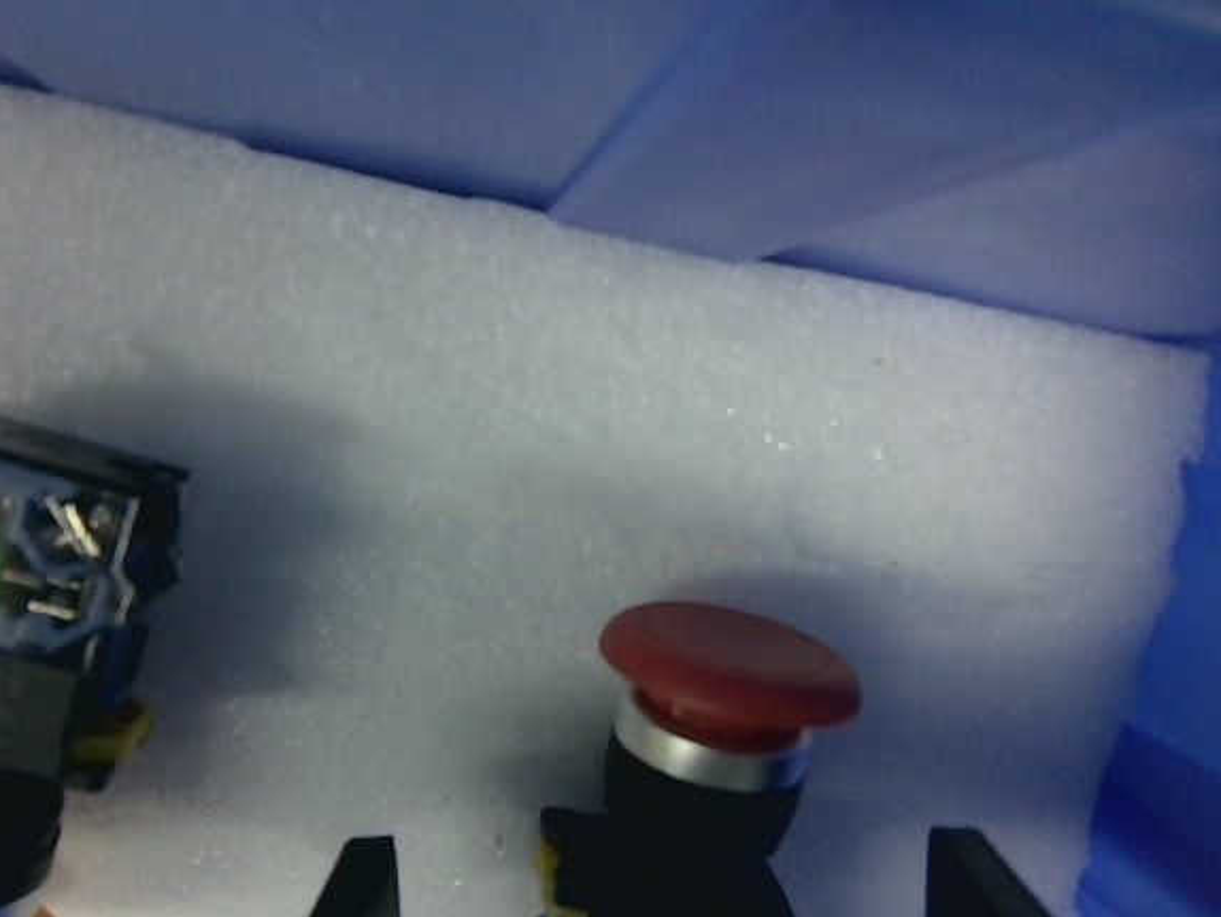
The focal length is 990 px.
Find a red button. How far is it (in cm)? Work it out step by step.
Position in the image: (732, 679)
Edges: (601, 647), (855, 710)
Size in the image = sqrt((855 - 601)^2 + (710 - 647)^2) = 262 px
Actual size: about 3.8 cm
Depth = focal length * actual size / size in the image = 990 * 3.8 / 262 = 14.4 cm
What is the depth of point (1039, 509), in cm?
17.2
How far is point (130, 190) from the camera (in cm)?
14.3
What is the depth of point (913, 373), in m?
0.165
